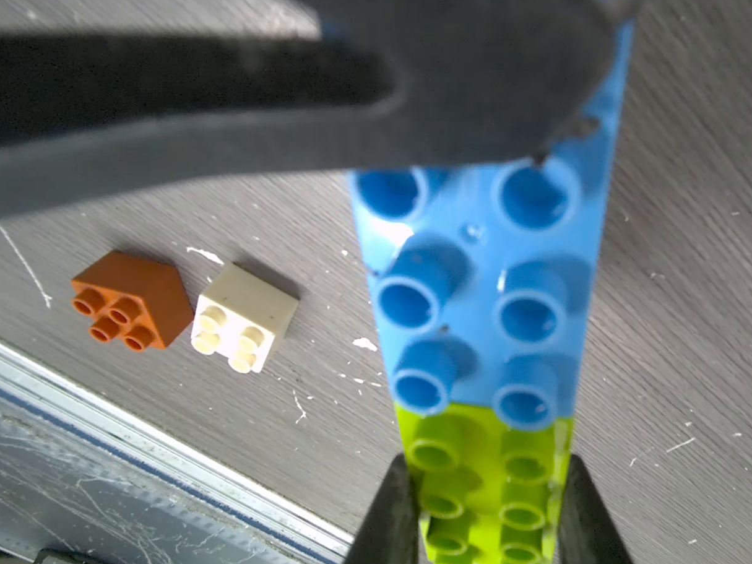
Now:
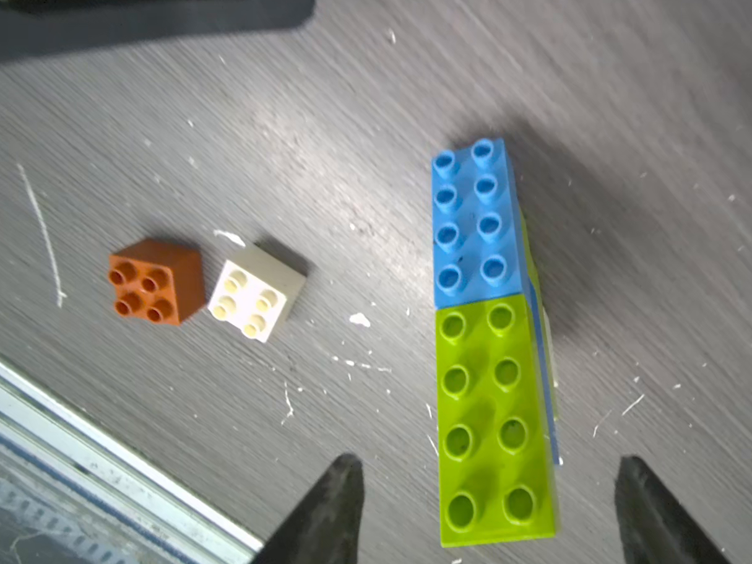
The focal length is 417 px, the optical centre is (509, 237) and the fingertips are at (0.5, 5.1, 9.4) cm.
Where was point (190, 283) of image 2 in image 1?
[170, 302]
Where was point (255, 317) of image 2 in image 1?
[242, 355]
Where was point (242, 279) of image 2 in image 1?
[220, 316]
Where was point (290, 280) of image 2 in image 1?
[278, 309]
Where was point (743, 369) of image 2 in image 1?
out of view
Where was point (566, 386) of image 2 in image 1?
[602, 421]
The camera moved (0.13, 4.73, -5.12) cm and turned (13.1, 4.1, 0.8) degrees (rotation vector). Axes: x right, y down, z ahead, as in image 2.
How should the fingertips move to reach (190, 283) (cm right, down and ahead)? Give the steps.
Same point in image 1: (170, 302)
Lens distortion: small
Without the rotation = (170, 302) rotated by (-13.1, -4.1, -0.8) degrees = (92, 419)
Disparity in y = 419 - 283 = 136 px
Pixels from centre = 419 - 237 = 182 px
Depth = (focal length · move down - pixels from centre · move ahead) / disparity = (417 · 4.73 - 182 · (-5.12)) / 136 = (1972.41 - (-931.84)) / 136 = 2904.25 / 136 = 21.4 cm
Right of the camera ≈ -16.4 cm
Down from the camera ≈ 2.2 cm
From the fingertips = (right, down, depth) - fingertips = (-16.4, 2.2, 21.4) - (0.5, 5.1, 9.4) = (-16.9, -2.9, 12.0) cm
Would the fingertips close on that exact spot? no
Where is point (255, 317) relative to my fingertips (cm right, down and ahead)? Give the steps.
Same point in image 1: (242, 355)
Lens distortion: small
Without the rotation = (242, 355) rotated by (-13.1, -4.1, -0.8) degrees = (169, 482)
Disparity in y = 482 - 317 = 165 px
Pixels from centre = 482 - 237 = 245 px
Depth = (focal length · move down - pixels from centre · move ahead) / disparity = (417 · 4.73 - 245 · (-5.12)) / 165 = (1972.41 - (-1254.4)) / 165 = 3226.81 / 165 = 19.6 cm
Right of the camera ≈ -12.0 cm
Down from the camera ≈ 3.5 cm
From the fingertips = (right, down, depth) - fingertips = (-12.0, 3.5, 19.6) - (0.5, 5.1, 9.4) = (-12.5, -1.6, 10.2) cm
Would the fingertips close on that exact spot? no
